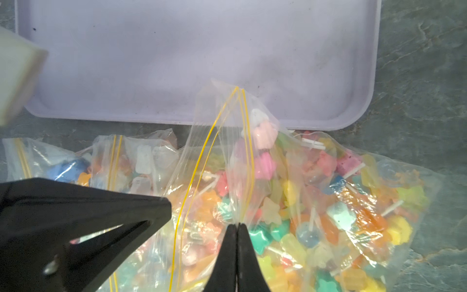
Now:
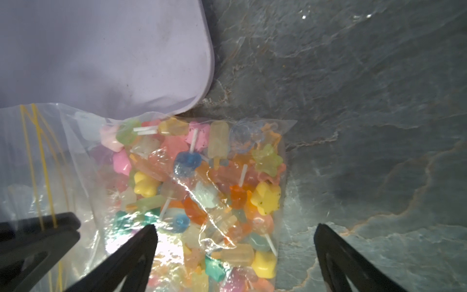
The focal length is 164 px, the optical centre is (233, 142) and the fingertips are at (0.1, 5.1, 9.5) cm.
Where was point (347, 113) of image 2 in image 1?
[445, 171]
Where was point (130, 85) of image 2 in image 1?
[261, 88]
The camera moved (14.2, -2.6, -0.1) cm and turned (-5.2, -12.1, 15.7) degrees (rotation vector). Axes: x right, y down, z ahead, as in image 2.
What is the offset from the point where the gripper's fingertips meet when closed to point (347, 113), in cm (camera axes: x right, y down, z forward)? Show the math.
Same point in image 1: (445, 171)
Lens distortion: small
Corrected for the turn = (445, 171) rotated by (5.2, 12.1, -15.7) degrees = (574, 76)
Parallax in x = 574 - 347 = 227 px
Pixels from centre = 574 - 233 = 341 px
Depth = (focal length · move right - pixels from centre · move ahead) / parallax = (164 · 14.2 - 341 · (-0.1)) / 227 = (2328.8 - (-34.1)) / 227 = 2362.9 / 227 = 10.4 cm
Right of the camera = (x - centre x) · depth / focal length = (347 - 233) · 10.4 / 164 = 7.2 cm
Down from the camera = (y - centre y) · depth / focal length = (113 - 142) · 10.4 / 164 = -1.8 cm
From the fingertips = (right, down, depth) - fingertips = (7.2, -1.8, 10.4) - (0.1, 5.1, 9.5) = (7.1, -6.9, 0.9) cm
Would closing now pinch that exact spot? no
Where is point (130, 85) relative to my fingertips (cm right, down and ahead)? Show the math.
Same point in image 1: (261, 88)
Lens distortion: small
Corrected for the turn = (261, 88) rotated by (5.2, 12.1, -15.7) degrees = (280, 57)
Parallax in x = 280 - 130 = 150 px
Pixels from centre = 280 - 233 = 47 px
Depth = (focal length · move right - pixels from centre · move ahead) / parallax = (164 · 14.2 - 47 · (-0.1)) / 150 = (2328.8 - (-4.7)) / 150 = 2333.5 / 150 = 15.6 cm
Right of the camera ≈ -9.9 cm
Down from the camera ≈ -5.0 cm
From the fingertips = (right, down, depth) - fingertips = (-9.9, -5.0, 15.6) - (0.1, 5.1, 9.5) = (-10.0, -10.1, 6.1) cm
Would closing now pinch that exact spot? no
